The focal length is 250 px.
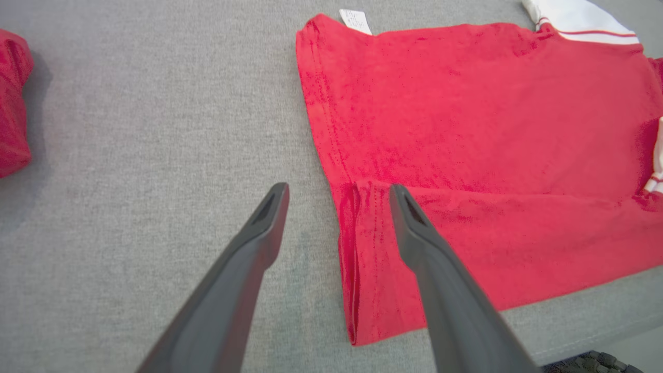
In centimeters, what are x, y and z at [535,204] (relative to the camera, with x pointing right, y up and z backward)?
(15.3, -2.0, -18.5)

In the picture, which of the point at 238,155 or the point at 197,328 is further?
the point at 238,155

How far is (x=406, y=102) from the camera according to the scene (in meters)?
0.209

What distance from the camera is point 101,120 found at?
0.587ft

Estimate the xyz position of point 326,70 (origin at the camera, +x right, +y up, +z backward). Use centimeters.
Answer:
(-0.3, 8.5, -19.8)

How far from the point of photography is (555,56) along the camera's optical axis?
0.250 m

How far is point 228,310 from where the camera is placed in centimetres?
6.1

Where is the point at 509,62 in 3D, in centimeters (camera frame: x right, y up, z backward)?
(17.4, 11.2, -24.0)

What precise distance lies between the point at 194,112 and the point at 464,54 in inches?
9.60

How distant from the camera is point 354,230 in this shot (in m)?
0.157

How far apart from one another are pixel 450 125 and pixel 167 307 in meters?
0.240

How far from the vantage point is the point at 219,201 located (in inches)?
6.66

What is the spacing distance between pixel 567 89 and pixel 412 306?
0.857 ft

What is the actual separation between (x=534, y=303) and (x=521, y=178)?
3.70 inches

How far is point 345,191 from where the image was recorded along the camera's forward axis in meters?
0.166

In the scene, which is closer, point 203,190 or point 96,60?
point 203,190

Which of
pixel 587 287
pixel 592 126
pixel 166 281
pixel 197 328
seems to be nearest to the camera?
pixel 197 328

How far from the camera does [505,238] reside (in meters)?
0.178

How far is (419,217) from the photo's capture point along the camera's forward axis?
0.085 meters

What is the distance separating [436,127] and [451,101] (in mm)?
32

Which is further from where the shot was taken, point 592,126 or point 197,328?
point 592,126

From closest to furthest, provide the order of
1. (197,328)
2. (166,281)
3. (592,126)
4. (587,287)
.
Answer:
(197,328) → (166,281) → (587,287) → (592,126)

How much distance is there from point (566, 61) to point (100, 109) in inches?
16.78
